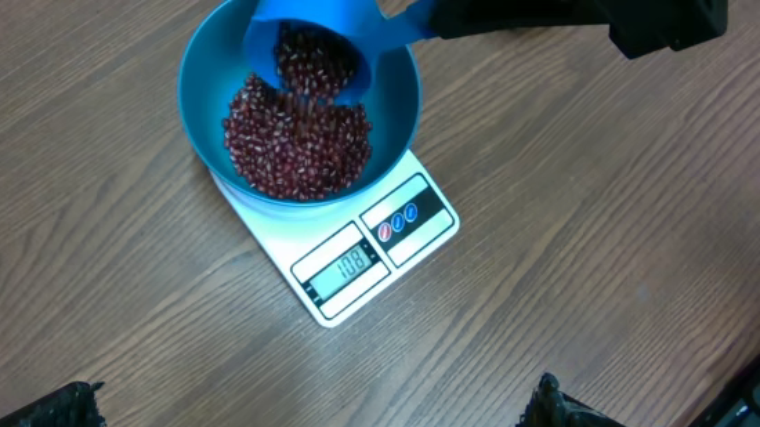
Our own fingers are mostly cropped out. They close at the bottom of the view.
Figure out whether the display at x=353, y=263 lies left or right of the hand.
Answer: right
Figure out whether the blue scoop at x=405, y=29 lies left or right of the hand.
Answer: right
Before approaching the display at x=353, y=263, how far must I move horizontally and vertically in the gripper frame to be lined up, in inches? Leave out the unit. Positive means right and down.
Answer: [1.1, 4.1]
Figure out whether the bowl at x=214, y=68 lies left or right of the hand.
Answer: left
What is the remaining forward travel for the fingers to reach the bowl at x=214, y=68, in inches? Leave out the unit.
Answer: 11.5
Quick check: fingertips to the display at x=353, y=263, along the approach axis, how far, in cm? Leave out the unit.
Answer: 26.2
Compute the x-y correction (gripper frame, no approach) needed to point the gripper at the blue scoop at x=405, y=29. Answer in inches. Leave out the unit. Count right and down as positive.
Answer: [1.8, -2.9]
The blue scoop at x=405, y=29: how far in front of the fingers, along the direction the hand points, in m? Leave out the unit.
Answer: 0.186
